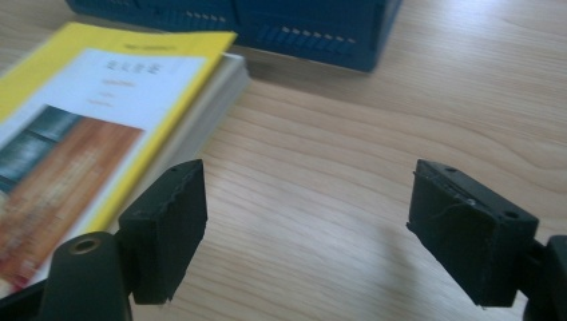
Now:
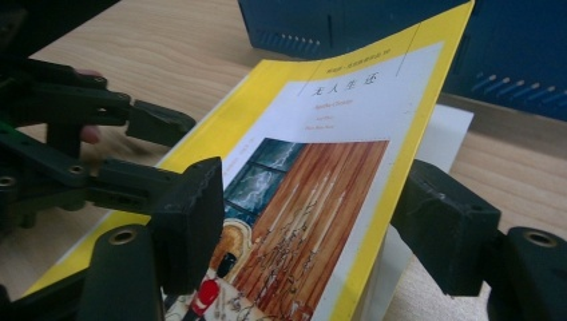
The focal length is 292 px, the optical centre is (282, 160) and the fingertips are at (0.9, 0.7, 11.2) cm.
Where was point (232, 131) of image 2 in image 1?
[12, 96]
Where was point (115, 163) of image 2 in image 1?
out of view
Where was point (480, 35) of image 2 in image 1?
out of view
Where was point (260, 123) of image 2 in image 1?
[45, 89]
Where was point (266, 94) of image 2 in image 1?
[62, 58]
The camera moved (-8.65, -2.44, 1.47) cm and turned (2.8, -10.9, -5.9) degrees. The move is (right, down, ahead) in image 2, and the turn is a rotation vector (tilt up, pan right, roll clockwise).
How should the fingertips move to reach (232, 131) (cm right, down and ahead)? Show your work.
In image 1: (12, 96)
Lens distortion: small
Without the rotation = (12, 96) rotated by (-2.8, 10.9, 5.9) degrees = (108, 97)
Shift in x = 108 - 232 = -124 px
Pixels from centre = 108 - 282 = -174 px
Depth = (focal length * move right - pixels from centre * move ahead) / shift = (292 * (-8.65) - (-174) * 1.47) / (-124) = (-2525.8 - (-255.78)) / (-124) = -2270.02 / (-124) = 18.3 cm
Right of the camera = (x - centre x) * depth / focal length = (232 - 282) * 18.3 / 292 = -3.1 cm
Down from the camera = (y - centre y) * depth / focal length = (131 - 160) * 18.3 / 292 = -1.8 cm
Offset = (right, down, depth) - fingertips = (-3.1, -1.8, 18.3) - (0.9, 0.7, 11.2) = (-4.0, -2.5, 7.1) cm
Between the fingers? no
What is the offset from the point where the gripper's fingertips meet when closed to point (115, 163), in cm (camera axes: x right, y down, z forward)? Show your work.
In image 1: out of view, so can't triangulate
Depth ≈ 12.8 cm
Right of the camera = (x - centre x) * depth / focal length = (115 - 282) * 12.8 / 292 = -7.3 cm
Down from the camera = (y - centre y) * depth / focal length = (163 - 160) * 12.8 / 292 = 0.1 cm
Offset = (right, down, depth) - fingertips = (-7.3, 0.1, 12.8) - (0.9, 0.7, 11.2) = (-8.2, -0.6, 1.6) cm
Between the fingers? no
